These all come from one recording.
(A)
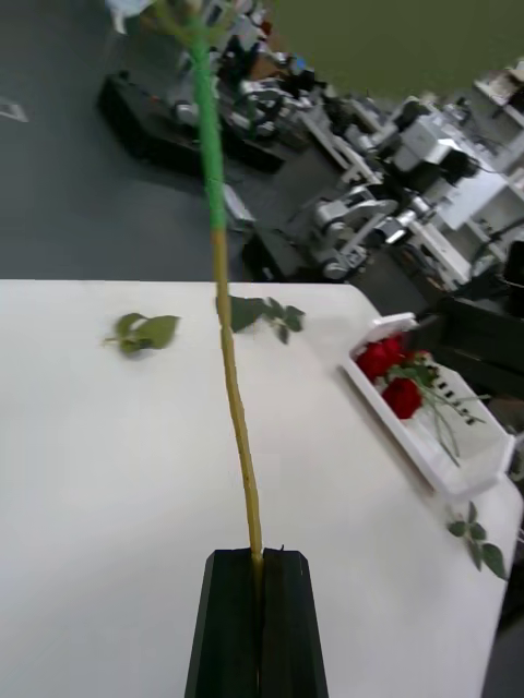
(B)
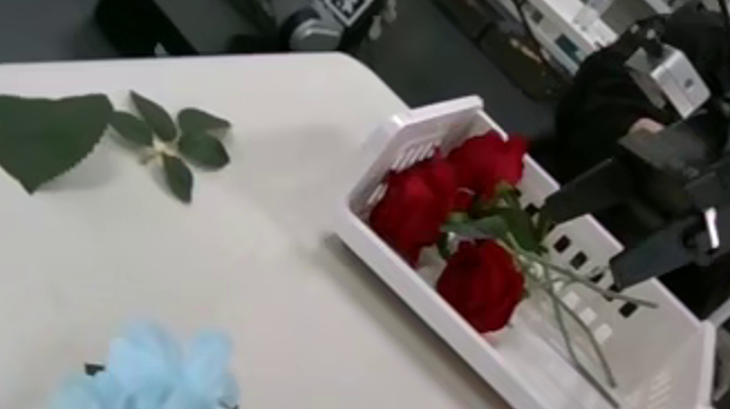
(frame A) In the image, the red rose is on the right.
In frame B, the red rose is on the right.
